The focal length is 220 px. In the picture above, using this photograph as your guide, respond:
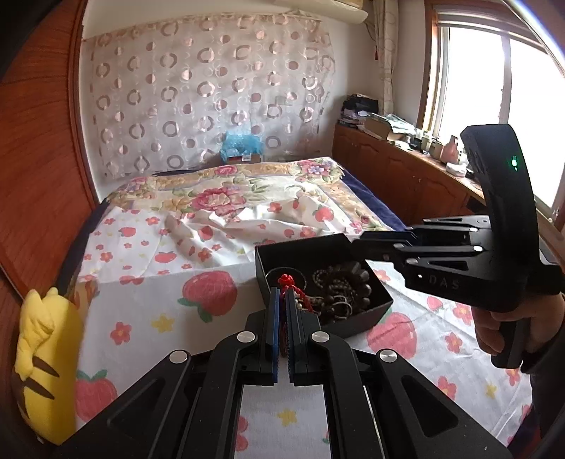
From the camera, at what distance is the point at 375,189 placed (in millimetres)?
1694

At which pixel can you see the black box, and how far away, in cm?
[357, 319], 20.2 cm

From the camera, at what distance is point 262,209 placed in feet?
3.06

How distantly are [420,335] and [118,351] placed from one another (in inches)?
15.32

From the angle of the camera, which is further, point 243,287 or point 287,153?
point 287,153

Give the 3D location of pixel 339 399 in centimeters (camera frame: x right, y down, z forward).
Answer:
(1.7, 4.6, 4.9)

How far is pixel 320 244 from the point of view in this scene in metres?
0.29

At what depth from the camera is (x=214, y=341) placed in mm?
220

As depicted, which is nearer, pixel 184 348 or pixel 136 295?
pixel 184 348

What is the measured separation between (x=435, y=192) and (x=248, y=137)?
1.61 metres

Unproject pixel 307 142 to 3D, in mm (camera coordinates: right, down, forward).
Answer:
(246, -977, 1999)

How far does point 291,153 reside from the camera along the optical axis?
202.5cm

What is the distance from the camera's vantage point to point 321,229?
739 mm

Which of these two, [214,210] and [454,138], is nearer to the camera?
[214,210]

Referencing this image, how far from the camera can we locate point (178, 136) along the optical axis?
158.9 cm

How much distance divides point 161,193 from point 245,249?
66.4cm

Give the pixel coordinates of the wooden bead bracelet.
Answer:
(348, 286)

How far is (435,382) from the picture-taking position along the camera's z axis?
171mm

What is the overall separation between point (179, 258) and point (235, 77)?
64.86 inches
